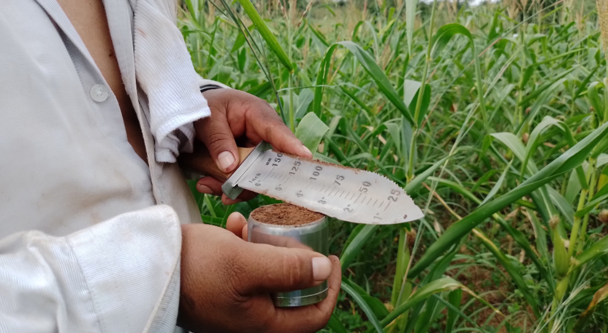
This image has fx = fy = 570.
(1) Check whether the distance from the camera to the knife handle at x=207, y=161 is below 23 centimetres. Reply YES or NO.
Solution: NO
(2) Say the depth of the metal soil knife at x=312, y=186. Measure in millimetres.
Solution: 397 millimetres
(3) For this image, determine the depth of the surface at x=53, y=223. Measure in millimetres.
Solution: 390 millimetres
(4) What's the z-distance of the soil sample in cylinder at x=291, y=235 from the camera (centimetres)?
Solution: 36.2 centimetres
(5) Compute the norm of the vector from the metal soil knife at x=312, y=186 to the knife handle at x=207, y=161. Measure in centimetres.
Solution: 14.4 centimetres
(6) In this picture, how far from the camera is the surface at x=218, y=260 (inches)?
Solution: 13.9 inches
